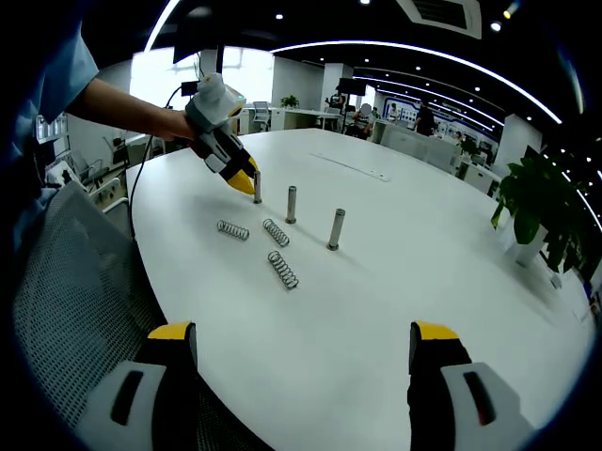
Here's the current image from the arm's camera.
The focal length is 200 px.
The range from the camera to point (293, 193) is 11 inches.
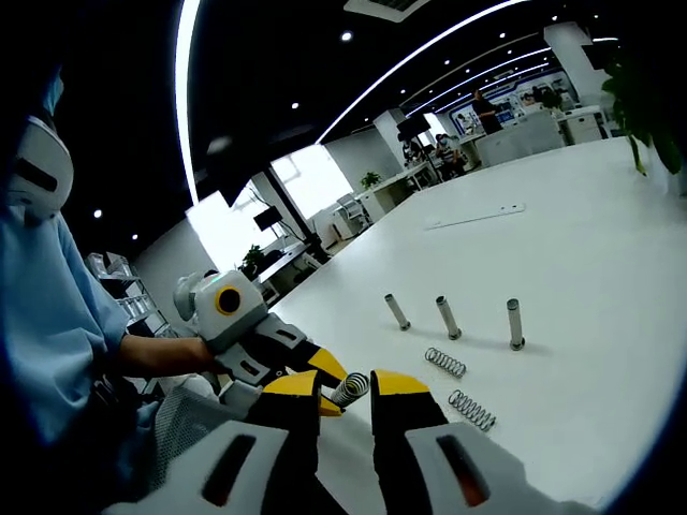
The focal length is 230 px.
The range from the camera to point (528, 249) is 11 inches.
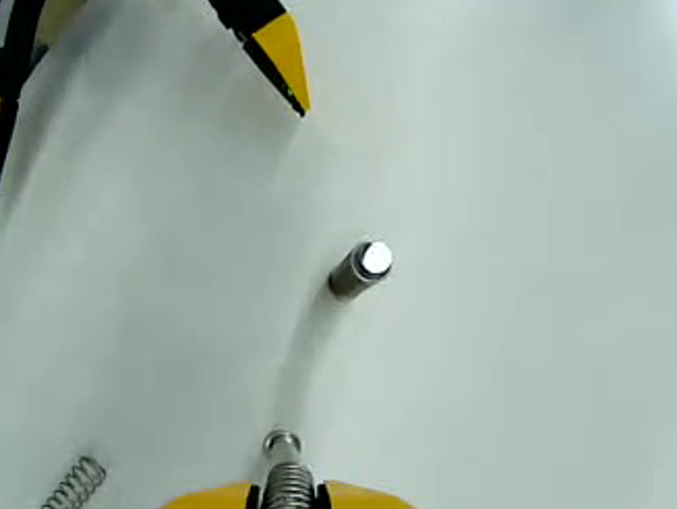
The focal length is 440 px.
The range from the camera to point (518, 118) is 10 inches.
